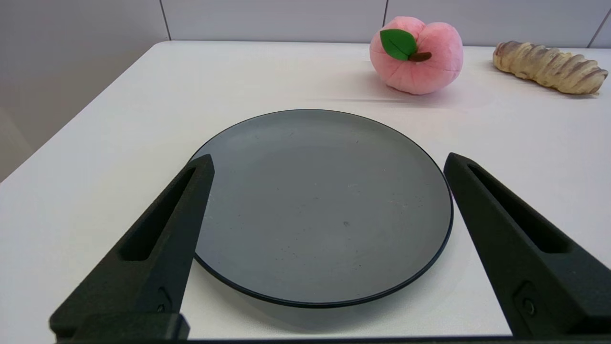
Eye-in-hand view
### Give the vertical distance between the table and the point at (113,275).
13.3 centimetres

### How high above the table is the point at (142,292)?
13.3 centimetres

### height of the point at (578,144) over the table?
0.0 centimetres

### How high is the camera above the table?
19.6 centimetres

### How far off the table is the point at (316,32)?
1.9 centimetres

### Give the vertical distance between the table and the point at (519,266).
12.8 centimetres

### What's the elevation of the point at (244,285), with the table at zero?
1.7 centimetres

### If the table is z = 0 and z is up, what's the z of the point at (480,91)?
0.0 centimetres

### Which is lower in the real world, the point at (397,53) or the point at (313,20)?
the point at (313,20)

